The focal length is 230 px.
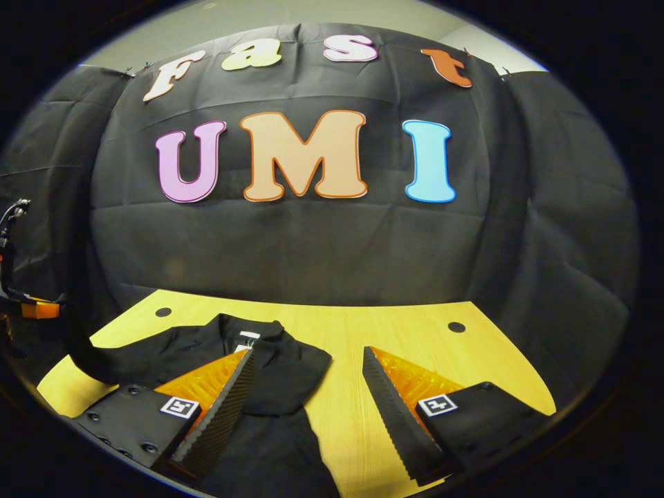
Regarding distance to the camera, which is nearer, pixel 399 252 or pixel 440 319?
pixel 440 319

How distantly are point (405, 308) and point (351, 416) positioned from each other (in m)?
0.433

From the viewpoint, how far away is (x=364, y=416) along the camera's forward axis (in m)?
0.259

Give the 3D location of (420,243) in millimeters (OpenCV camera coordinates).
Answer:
(274, -26, 672)

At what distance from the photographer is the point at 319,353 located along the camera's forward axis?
0.417 metres

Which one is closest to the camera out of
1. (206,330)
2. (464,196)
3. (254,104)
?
(206,330)

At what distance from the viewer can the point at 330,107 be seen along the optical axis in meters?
0.556

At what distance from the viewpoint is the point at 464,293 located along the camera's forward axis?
28.13 inches

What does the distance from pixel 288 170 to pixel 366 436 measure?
70.2 centimetres

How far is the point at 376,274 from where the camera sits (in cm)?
69.8

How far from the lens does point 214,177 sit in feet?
1.961

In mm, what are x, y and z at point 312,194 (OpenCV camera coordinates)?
(-52, -177, 631)

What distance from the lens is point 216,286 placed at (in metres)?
0.695

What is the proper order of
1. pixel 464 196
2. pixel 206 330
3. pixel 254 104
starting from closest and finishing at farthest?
1. pixel 206 330
2. pixel 254 104
3. pixel 464 196

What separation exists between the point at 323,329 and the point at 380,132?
2.101 ft

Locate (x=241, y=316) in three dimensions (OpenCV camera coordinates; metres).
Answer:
(-0.242, 0.204, 0.557)

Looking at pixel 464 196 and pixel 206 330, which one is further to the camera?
pixel 464 196

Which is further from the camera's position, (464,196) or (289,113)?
(464,196)

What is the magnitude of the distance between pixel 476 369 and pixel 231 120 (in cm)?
97.6

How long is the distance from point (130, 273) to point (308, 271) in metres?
0.744

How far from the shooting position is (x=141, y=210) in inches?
23.63

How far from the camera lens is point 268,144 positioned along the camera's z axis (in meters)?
0.575

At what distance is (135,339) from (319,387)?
46.4cm
